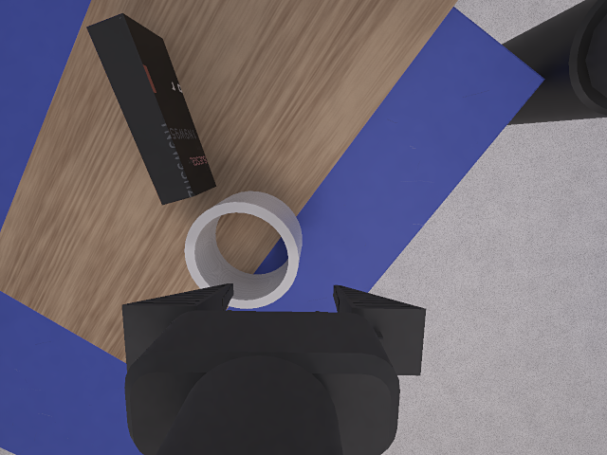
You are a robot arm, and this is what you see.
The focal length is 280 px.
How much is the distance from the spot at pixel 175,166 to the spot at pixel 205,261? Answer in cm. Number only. 8.5
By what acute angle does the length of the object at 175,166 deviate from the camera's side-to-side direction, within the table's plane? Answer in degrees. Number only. 74
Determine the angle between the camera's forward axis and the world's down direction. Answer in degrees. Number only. 17
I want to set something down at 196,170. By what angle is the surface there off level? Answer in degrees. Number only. 90
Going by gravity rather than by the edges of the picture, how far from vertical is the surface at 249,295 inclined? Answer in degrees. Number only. 1
